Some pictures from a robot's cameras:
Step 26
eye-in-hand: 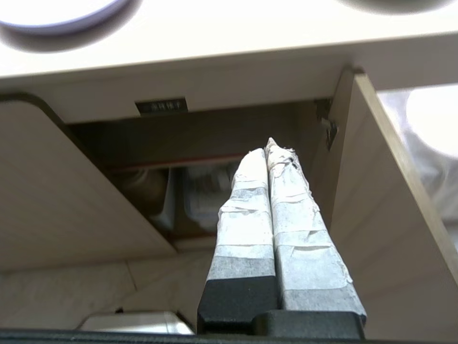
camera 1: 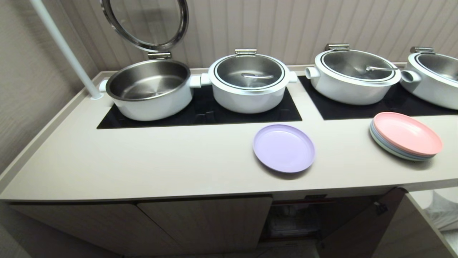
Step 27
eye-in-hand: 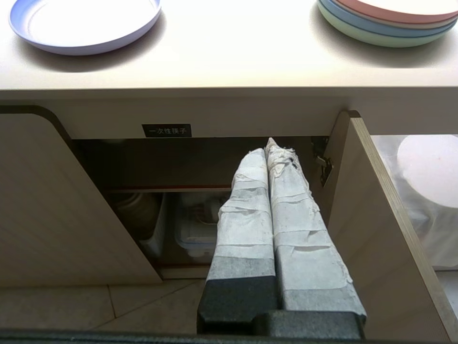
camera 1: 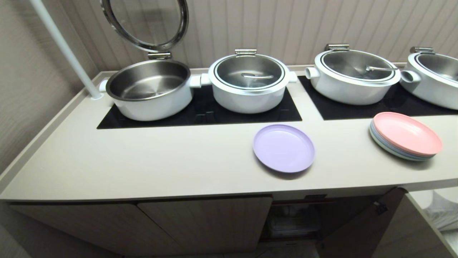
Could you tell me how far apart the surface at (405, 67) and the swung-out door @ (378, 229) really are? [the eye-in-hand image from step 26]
205mm
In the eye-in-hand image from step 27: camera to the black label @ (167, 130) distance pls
442mm
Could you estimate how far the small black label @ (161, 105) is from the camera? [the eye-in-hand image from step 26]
423mm
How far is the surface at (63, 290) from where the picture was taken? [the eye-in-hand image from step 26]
1139mm
